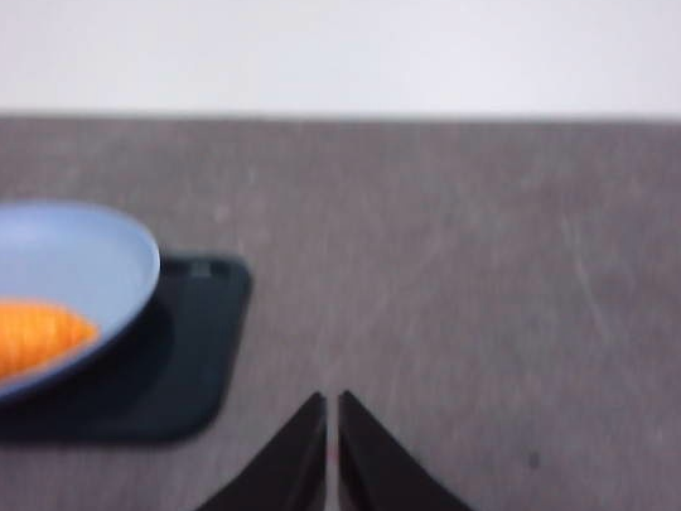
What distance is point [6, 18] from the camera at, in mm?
Roughly 656 mm.
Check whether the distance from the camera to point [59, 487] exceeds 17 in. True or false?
False
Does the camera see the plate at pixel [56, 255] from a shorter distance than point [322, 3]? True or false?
True
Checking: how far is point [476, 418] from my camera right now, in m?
Maybe 0.279 m.
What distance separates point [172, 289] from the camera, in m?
I'd estimate 0.365 m.
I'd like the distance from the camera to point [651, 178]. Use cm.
55.2 cm from the camera.
